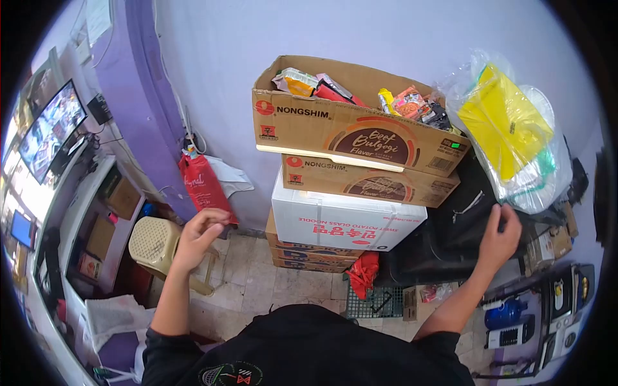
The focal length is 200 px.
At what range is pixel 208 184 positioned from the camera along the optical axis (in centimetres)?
83.3

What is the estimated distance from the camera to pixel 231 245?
143.1 cm

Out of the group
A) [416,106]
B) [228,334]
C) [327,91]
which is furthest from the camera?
[228,334]

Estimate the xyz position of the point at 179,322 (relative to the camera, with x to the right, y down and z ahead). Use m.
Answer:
(-0.255, 0.249, 0.273)

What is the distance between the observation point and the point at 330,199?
57.2 centimetres

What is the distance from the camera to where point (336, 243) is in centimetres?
80.0

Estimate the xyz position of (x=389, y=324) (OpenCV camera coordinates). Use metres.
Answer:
(0.599, 0.926, 1.132)

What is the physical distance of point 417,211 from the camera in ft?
1.880

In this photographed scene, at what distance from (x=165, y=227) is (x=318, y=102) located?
0.981 m

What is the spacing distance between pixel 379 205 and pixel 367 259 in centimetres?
55.7

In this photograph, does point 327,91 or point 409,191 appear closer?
point 327,91

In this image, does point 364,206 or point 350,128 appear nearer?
point 350,128

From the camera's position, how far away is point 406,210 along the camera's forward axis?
1.880ft

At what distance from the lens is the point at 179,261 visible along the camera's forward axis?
0.278 metres

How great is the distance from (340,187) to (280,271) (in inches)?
39.92

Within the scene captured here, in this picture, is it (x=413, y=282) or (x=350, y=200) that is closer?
(x=350, y=200)

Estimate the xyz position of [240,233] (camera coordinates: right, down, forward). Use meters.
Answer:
(-0.525, 0.282, 1.480)

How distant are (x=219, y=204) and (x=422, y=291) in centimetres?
122.4

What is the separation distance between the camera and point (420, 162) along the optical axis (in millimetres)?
431

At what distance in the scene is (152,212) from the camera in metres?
1.170

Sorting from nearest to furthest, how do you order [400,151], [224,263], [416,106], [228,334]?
[400,151]
[416,106]
[228,334]
[224,263]

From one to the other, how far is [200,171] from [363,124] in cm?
71.8

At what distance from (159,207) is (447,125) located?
184.7 cm
